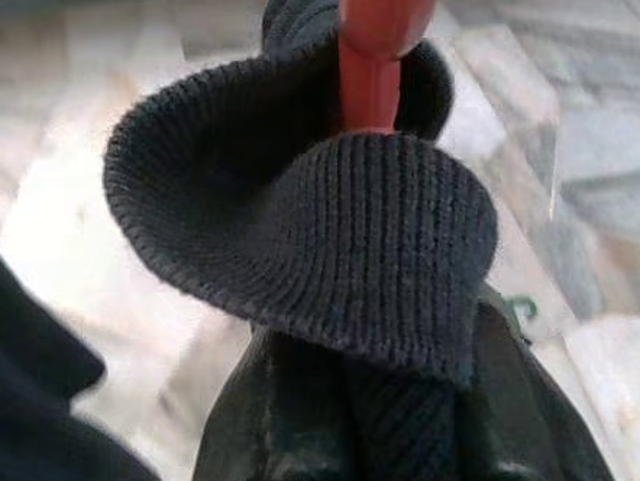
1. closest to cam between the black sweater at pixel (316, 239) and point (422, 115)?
black sweater at pixel (316, 239)
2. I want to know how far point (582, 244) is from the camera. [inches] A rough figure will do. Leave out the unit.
37
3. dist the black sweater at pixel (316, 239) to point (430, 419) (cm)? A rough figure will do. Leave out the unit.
2
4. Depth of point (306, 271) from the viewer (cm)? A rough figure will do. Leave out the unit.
6
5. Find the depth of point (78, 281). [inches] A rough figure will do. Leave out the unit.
37
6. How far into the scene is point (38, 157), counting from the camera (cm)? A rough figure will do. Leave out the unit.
107
